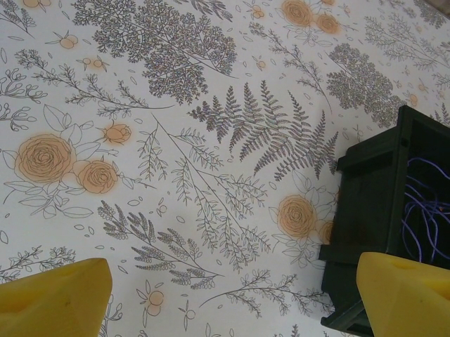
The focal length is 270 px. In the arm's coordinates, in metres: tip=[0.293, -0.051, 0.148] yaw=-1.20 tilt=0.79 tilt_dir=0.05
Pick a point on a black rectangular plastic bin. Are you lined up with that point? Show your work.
Black rectangular plastic bin: pixel (373, 166)
Where the gripper would land if lowered straight down: (179, 258)
Error right in the picture ≈ 0.155 m
Error up in the picture ≈ 0.074 m
Picture right, in the arm's axes = (cos(yaw), sin(yaw)) = (cos(-1.20), sin(-1.20)) = (0.362, -0.932)
Picture up, in the arm's axes = (-sin(yaw), cos(yaw)) = (0.932, 0.362)
Move = error right × picture right + error up × picture up = 0.155 × (0.362, -0.932) + 0.074 × (0.932, 0.362) = (0.125, -0.118) m
Goal = tip + move = (0.293, -0.051) + (0.125, -0.118) = (0.418, -0.169) m
Length of the move = √(0.125² + (-0.118)²) = 0.172 m
Lined up (within 0.02 m)? 0.172 ≥ 0.02, so no
